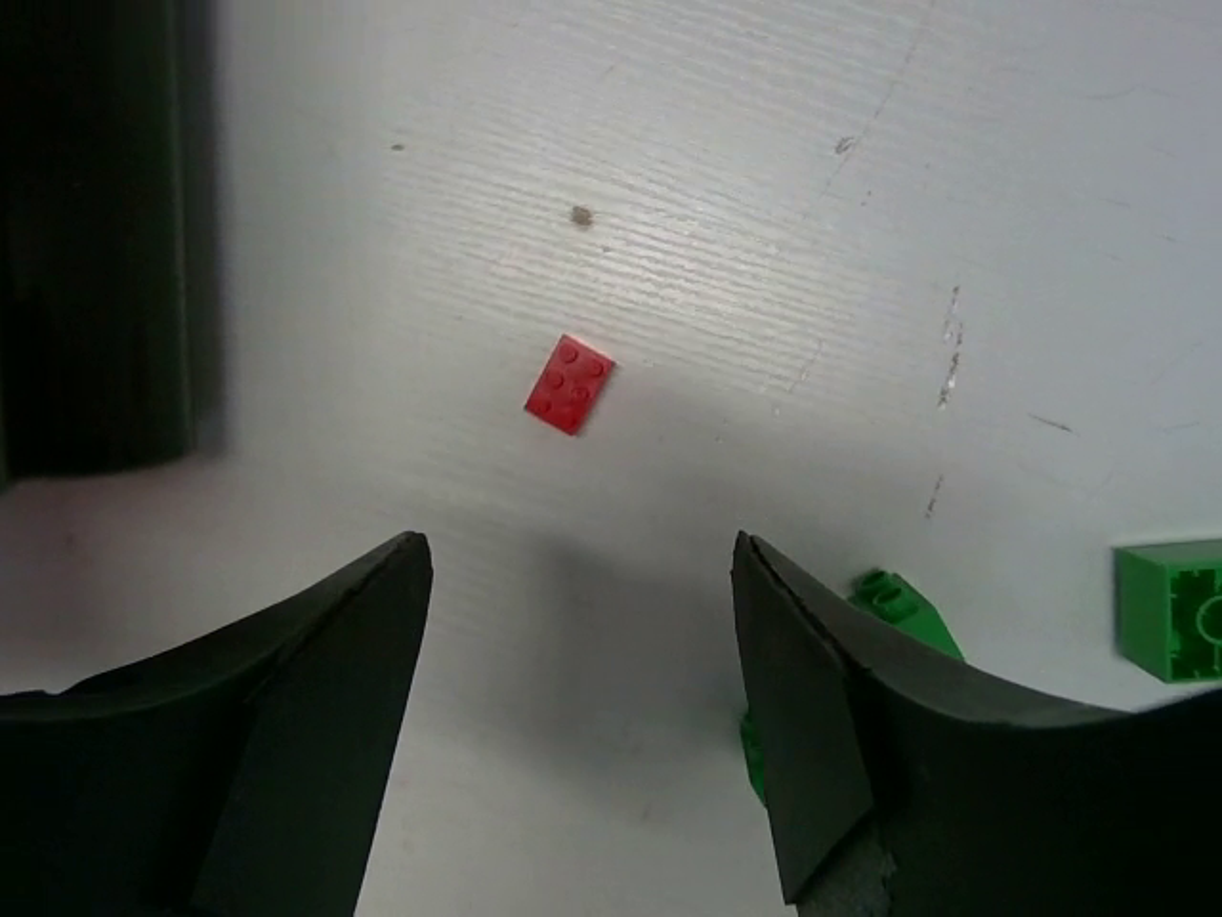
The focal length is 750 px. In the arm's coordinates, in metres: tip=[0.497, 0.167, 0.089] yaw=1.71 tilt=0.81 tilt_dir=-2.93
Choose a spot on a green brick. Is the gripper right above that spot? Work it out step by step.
Green brick: pixel (1169, 583)
Spot straight below the gripper: (608, 506)
Gap right in the picture ~ 0.146 m
Gap up in the picture ~ -0.014 m
Picture right, in the arm's axes = (cos(yaw), sin(yaw)) = (cos(1.71), sin(1.71)) = (-0.139, 0.990)
Picture up, in the arm's axes = (-sin(yaw), cos(yaw)) = (-0.990, -0.139)
Move = gap right * picture right + gap up * picture up = 0.146 * (-0.139, 0.990) + (-0.014) * (-0.990, -0.139) = (-0.006, 0.146) m
New position = tip + move = (0.497, 0.167) + (-0.006, 0.146) = (0.491, 0.313) m
Length of the move = sqrt((-0.006)**2 + 0.146**2) = 0.146 m
Lined up (within 0.02 m)? 0.146 >= 0.02, so no
